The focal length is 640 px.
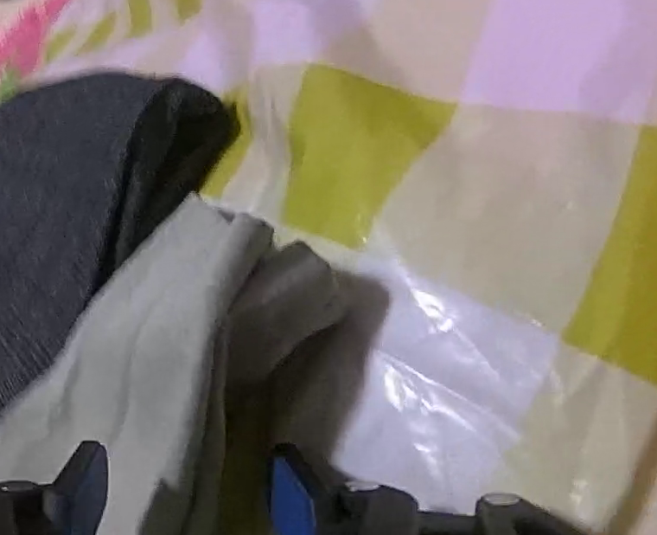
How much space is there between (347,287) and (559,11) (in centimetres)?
9.8

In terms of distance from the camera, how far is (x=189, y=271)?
0.488ft

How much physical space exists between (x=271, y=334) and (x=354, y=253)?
44mm

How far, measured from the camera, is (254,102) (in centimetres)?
25.6

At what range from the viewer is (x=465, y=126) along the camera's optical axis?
17.2cm

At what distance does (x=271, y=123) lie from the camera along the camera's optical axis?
23.9cm

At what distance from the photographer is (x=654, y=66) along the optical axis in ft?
0.45

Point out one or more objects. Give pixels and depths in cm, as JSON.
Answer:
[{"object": "pants", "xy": [138, 347], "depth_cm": 15.0}]

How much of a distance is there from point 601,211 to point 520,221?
0.81 inches

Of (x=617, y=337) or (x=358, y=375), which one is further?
(x=358, y=375)

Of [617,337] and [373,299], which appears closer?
[617,337]

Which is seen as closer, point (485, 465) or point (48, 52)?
point (485, 465)

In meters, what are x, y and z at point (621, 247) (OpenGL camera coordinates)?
(0.065, 0.005, -0.132)

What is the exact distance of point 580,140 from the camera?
14.7 centimetres

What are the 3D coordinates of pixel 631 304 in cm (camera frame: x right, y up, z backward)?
(6.5, -0.7, -12.7)

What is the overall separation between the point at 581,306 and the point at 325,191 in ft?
0.30

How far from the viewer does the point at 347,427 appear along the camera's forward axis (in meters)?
0.16

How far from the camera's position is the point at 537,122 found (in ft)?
0.52
